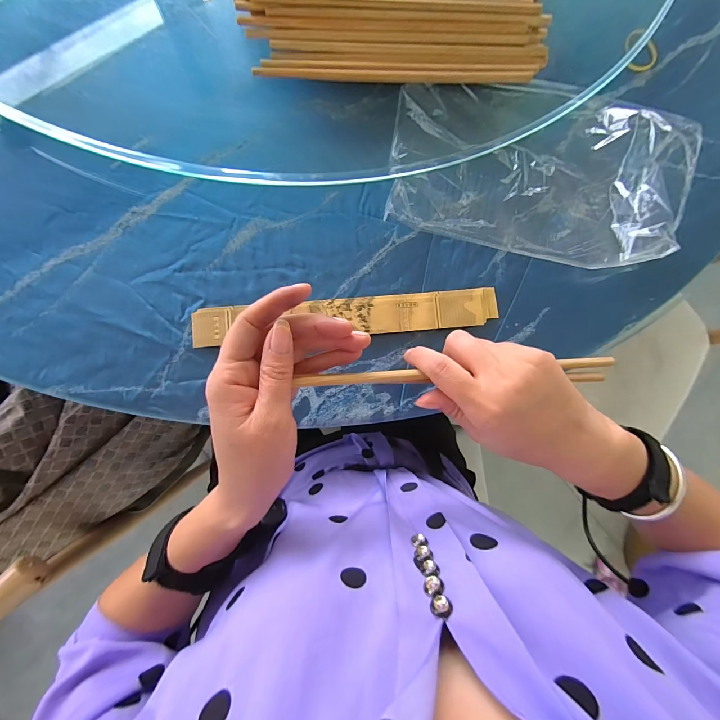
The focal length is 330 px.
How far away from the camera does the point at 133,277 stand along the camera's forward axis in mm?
299

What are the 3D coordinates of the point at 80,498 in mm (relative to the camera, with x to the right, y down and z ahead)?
(-394, 195, 472)

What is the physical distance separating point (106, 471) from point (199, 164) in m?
0.44

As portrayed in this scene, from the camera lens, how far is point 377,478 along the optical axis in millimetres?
336

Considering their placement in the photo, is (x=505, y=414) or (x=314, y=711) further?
(x=505, y=414)

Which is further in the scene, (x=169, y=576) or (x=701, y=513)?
(x=701, y=513)

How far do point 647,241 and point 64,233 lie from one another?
20.96 inches

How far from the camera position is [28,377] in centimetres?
28.0

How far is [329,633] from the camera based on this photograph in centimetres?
18.0

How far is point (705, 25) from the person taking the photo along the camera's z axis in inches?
15.73

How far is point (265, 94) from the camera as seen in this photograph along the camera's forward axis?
30.9cm

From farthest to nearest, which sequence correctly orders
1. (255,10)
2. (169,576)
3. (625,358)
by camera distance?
1. (625,358)
2. (255,10)
3. (169,576)

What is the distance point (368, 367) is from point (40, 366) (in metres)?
0.28

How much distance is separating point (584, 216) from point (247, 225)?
34.1 cm

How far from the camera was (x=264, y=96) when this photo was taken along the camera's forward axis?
12.18 inches

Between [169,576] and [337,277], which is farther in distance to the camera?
[337,277]

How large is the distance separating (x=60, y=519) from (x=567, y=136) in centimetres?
79.6

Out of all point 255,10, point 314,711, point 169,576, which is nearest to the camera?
point 314,711

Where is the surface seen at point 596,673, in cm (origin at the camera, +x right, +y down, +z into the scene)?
(11.1, 14.7, 15.7)

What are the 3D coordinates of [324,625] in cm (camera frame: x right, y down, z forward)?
(-1.9, 14.5, 18.3)

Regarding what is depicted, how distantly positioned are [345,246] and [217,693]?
32.3cm

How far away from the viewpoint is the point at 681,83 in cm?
38.9

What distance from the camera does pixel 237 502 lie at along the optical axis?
20.7cm
